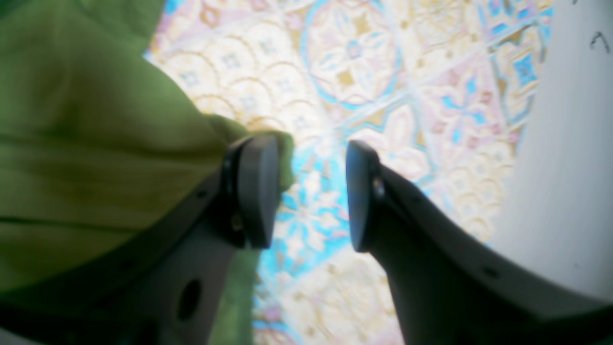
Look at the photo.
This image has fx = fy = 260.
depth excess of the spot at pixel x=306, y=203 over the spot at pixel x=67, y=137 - 6.4 cm
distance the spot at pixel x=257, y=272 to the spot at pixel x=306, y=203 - 6.2 cm
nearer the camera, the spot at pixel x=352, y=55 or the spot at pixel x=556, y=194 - the spot at pixel x=352, y=55
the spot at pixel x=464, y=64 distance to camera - 23.9 cm
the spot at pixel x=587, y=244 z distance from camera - 33.6 cm
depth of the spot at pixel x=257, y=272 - 19.4 cm
